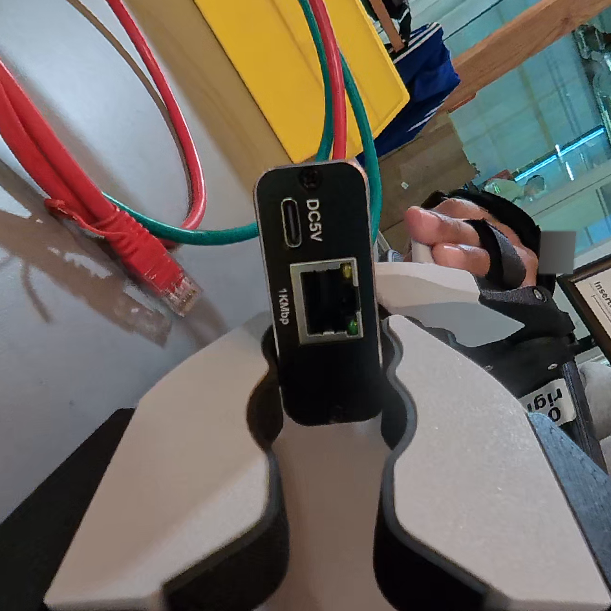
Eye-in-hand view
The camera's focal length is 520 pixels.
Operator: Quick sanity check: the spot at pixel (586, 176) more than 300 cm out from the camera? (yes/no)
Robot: Yes.
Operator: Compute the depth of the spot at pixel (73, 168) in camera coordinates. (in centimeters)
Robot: Approximately 15.5 cm.
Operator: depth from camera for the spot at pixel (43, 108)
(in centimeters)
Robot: Approximately 19.2 cm.
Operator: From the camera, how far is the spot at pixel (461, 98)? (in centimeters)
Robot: Approximately 280.8 cm.
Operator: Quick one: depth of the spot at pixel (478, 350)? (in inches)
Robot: Approximately 10.2 in.
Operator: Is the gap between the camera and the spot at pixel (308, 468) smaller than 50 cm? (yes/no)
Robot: Yes.
